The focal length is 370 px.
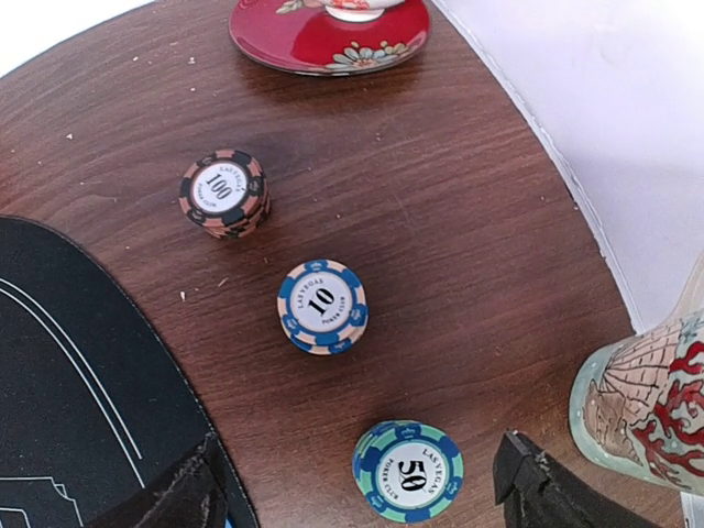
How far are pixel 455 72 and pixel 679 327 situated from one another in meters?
0.226

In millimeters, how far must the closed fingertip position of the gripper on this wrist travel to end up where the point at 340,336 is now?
75

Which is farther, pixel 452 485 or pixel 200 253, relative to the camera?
pixel 200 253

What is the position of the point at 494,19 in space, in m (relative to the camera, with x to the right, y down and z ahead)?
(0.133, -0.234, 0.292)

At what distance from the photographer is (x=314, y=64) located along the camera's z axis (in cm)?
22.8

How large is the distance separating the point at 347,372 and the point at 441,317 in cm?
5.6

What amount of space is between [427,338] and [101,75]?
12.79 inches

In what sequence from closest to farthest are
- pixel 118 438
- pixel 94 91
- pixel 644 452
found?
pixel 644 452 < pixel 118 438 < pixel 94 91

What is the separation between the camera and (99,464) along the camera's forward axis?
147 mm

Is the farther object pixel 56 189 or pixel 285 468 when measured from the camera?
pixel 56 189

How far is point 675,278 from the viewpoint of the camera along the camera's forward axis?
203 mm

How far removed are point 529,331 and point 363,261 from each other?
0.100 metres

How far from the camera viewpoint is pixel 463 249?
203 millimetres

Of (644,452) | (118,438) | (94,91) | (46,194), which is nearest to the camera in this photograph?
(644,452)

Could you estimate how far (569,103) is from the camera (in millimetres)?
256

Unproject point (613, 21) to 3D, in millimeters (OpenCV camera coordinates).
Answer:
(177, -166, 179)

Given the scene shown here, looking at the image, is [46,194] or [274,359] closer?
[274,359]

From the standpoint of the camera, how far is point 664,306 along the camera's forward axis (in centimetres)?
21.8

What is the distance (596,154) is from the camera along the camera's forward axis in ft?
0.815

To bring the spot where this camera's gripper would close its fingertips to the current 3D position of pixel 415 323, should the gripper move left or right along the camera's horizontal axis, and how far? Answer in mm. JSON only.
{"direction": "right", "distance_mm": 28}

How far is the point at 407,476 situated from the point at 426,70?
0.840ft

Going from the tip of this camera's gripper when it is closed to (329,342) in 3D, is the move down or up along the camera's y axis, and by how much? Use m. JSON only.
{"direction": "up", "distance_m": 0.019}

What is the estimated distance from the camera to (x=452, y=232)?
0.206 meters

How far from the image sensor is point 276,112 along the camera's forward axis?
0.746 ft

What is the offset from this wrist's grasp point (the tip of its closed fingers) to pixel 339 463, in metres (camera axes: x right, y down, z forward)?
(-0.010, 0.043, 0.071)

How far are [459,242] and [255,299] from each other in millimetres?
115

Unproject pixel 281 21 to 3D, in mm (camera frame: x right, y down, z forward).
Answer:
(-61, -190, 250)
